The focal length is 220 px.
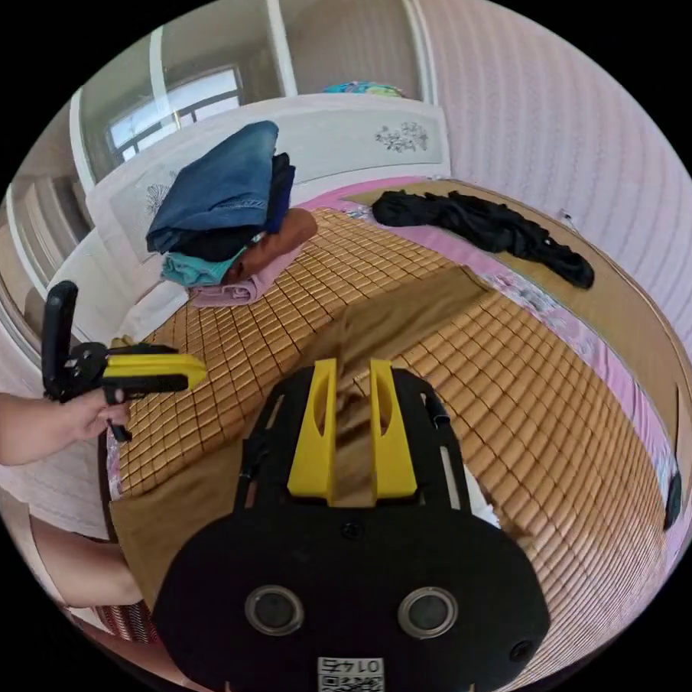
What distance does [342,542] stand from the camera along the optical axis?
0.125ft

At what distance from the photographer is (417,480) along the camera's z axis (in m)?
0.057

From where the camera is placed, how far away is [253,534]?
0.038 meters

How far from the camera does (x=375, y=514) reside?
44 mm

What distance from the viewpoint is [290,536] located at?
0.039m
